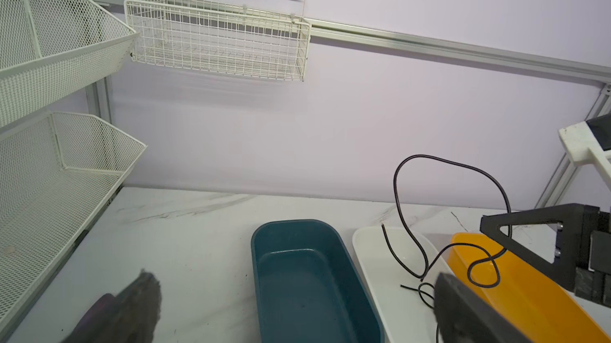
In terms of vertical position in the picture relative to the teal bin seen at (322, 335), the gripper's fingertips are further up.
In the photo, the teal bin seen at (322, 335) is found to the right of the gripper.
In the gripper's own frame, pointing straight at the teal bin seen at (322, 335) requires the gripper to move down.
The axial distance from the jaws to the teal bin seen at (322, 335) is 17.8 centimetres.
